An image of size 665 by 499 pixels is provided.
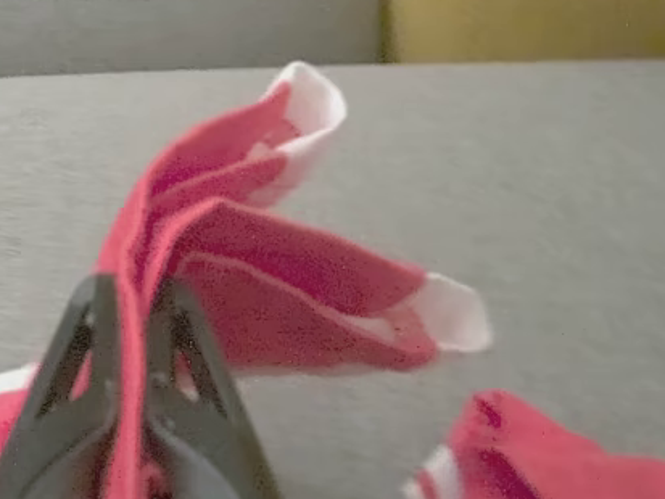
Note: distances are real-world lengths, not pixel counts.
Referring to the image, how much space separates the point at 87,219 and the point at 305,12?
0.255m

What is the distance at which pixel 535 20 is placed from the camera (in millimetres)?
434

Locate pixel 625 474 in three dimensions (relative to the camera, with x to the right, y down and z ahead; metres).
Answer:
(0.058, 0.046, 0.182)

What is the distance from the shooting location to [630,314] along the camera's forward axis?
0.261 m

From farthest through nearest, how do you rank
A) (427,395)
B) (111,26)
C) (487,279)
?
(111,26), (487,279), (427,395)

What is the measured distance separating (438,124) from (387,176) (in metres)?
0.040

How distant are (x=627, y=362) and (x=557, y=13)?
0.236 meters

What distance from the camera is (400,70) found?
34.8 cm

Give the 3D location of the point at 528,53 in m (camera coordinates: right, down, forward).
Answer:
(0.099, -0.102, 0.449)

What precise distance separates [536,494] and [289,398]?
76 mm

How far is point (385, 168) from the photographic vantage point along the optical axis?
0.295m

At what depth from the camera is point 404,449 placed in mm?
220

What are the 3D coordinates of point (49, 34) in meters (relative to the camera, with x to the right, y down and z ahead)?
(-0.158, -0.123, 0.428)

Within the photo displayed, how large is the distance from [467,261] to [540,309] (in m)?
0.025

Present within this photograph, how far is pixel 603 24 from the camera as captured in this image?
1.420 feet

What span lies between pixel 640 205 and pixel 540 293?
6.0 centimetres

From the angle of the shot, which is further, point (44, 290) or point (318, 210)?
point (318, 210)

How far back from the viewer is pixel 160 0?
17.20 inches

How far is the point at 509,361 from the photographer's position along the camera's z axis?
0.798ft

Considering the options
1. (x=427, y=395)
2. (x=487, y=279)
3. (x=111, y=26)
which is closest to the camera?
(x=427, y=395)

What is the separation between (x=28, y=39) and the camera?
427 millimetres

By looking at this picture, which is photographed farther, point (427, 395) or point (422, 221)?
point (422, 221)

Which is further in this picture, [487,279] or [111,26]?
[111,26]
